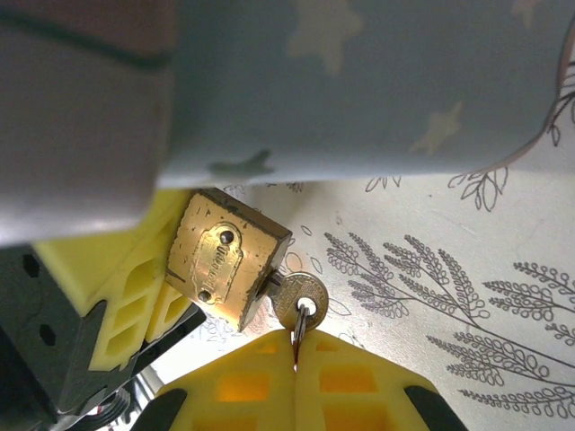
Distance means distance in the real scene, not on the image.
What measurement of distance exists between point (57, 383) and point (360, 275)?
0.270ft

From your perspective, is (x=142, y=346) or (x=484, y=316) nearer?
(x=484, y=316)

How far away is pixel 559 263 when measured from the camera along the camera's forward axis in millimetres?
66

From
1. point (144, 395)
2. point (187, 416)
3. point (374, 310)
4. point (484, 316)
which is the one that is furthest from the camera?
point (144, 395)

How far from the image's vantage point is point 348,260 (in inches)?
4.21

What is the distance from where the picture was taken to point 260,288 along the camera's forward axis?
8.5cm

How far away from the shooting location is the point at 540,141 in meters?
0.066

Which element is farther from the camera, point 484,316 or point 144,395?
point 144,395

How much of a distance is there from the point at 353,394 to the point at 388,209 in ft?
0.160

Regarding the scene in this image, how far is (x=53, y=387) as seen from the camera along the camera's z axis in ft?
0.276

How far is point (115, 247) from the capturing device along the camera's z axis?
0.077m

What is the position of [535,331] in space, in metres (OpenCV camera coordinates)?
(0.050, 0.024, 0.070)

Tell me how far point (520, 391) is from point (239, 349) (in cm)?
6.1

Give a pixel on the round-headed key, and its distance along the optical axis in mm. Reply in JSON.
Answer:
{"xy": [299, 296], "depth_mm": 89}

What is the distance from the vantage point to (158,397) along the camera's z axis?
0.201ft

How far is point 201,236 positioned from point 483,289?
6.6cm

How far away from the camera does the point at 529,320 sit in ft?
0.233

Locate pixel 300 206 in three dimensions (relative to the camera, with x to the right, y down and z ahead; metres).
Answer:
(0.004, -0.003, 0.121)
